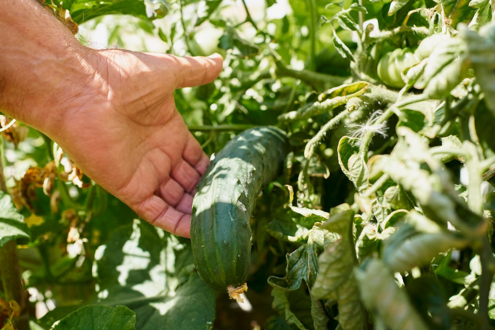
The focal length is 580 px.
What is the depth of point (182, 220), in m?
0.517
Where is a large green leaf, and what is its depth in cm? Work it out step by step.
Location: (153, 279)
Endpoints: (108, 242), (211, 324)
Size in the image = √((211 - 108)² + (324 - 242)²) = 132 px
Real size ≈ 12.5 cm
Distance from the camera = focal length · real size / size in the image = 580 · 12.5 / 132 = 54.9 cm
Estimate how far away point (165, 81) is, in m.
0.510
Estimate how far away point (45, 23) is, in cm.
48.5
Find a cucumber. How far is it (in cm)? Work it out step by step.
Location: (232, 205)
Endpoints: (209, 285), (257, 128)
Size in the image = √((257 - 209)² + (285 - 128)²) = 164 px
Real size ≈ 12.7 cm
Distance from the camera = focal length · real size / size in the image = 580 · 12.7 / 164 = 44.9 cm
